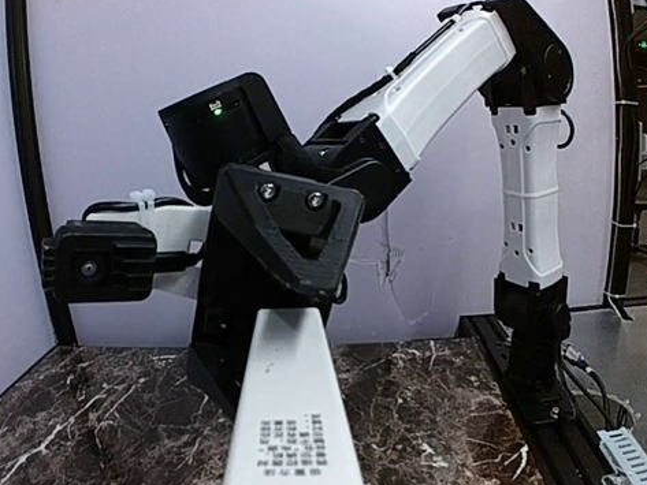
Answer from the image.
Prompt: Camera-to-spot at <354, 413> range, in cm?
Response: 52.7 cm

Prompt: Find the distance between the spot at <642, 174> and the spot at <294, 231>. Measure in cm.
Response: 73.3 cm

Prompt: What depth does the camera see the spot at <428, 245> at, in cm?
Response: 74.6 cm

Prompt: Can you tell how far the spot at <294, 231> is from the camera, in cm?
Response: 19.7 cm

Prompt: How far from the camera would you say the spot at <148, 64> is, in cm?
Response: 68.6 cm

